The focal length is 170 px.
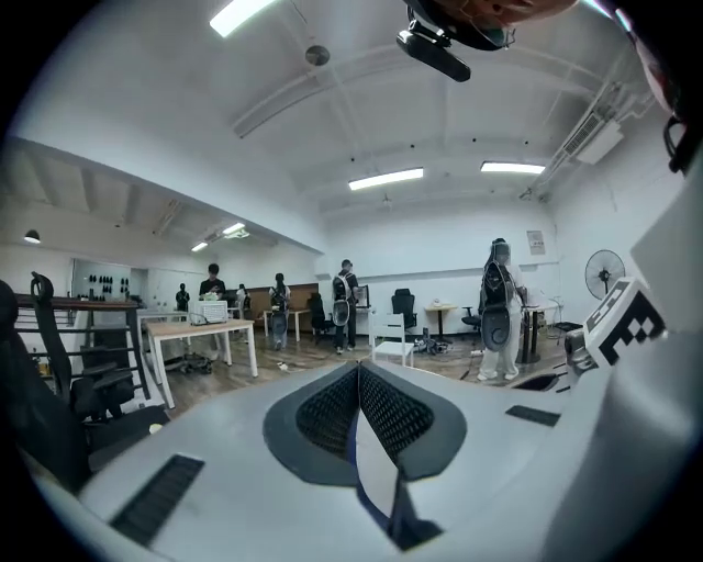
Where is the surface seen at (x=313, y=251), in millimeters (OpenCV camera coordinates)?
(-896, -618, 3581)

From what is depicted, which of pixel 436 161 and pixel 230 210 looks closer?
pixel 230 210

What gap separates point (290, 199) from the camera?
2665 mm

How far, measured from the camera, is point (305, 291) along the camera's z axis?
13.481ft

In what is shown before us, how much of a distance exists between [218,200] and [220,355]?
233.4cm

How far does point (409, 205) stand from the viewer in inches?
131.55

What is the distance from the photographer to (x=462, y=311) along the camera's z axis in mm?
3002

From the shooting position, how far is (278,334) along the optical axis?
2.942 metres

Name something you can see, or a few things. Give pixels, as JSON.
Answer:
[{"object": "light bench", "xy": [193, 330]}]

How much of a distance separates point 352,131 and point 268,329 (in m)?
4.821

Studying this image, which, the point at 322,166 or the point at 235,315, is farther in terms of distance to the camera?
the point at 235,315

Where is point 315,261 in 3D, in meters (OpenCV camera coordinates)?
(-0.909, -0.427, 3.860)

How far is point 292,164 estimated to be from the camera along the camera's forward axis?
241.4 cm

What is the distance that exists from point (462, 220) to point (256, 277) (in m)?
5.585

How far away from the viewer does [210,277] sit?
217.9 centimetres

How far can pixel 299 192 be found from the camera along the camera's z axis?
2.894 metres

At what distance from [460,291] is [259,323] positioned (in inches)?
207.23

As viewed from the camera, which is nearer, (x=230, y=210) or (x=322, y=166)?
(x=230, y=210)
